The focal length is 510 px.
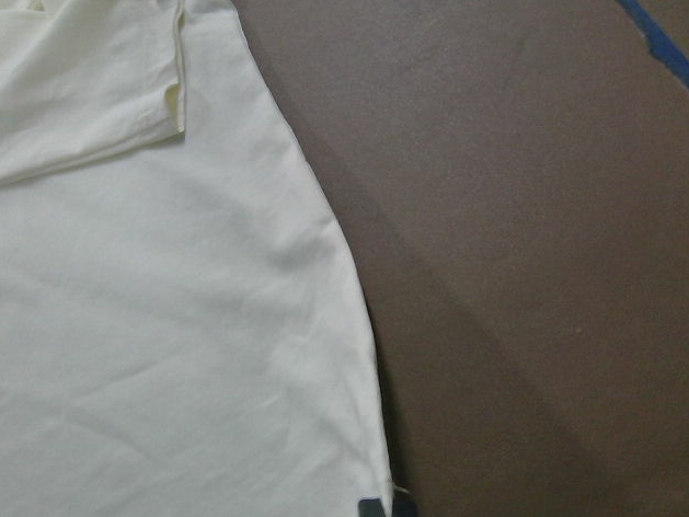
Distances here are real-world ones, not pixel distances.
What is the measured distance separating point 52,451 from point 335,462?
13.5cm

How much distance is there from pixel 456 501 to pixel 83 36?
295 millimetres

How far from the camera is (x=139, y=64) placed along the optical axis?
274 mm

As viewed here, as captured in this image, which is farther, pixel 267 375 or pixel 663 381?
pixel 267 375

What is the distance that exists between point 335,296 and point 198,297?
0.216ft

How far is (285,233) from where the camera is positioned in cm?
22.7

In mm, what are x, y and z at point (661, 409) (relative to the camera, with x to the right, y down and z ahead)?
(110, 52, 175)

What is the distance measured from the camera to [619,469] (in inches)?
6.84

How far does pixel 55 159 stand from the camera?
271 mm

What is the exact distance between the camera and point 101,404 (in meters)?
0.23

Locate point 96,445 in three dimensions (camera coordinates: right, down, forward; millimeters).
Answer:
(-111, 84, 227)

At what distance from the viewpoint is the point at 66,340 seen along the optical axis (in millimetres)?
244

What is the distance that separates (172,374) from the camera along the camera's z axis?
8.90 inches

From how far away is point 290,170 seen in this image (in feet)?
0.77

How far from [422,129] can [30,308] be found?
0.21 m

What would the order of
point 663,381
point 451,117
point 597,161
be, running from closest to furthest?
point 663,381
point 597,161
point 451,117

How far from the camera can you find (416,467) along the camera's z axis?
0.19 meters

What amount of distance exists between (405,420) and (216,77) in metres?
0.19

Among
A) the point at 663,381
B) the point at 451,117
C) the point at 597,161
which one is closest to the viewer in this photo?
the point at 663,381

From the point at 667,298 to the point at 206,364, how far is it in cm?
18.5

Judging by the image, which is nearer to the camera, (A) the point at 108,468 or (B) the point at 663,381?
(B) the point at 663,381

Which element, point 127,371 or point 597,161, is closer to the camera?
point 597,161

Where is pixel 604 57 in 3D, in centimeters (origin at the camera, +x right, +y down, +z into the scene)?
(11.0, -8.5, 21.3)
